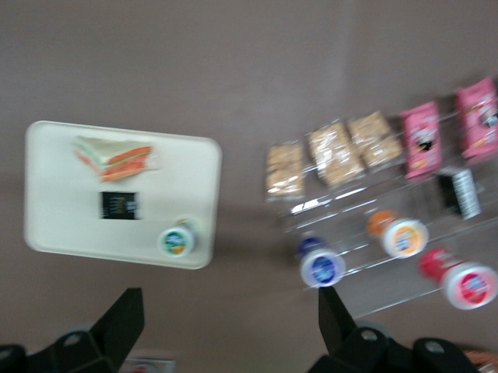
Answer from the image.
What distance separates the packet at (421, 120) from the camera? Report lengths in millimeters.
Roughly 514 millimeters.
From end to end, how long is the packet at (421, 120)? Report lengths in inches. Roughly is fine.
That's around 5 inches.
